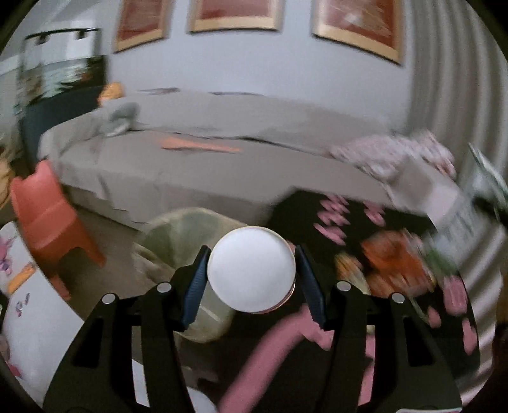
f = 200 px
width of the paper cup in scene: 4.7 cm
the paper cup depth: 10.0 cm
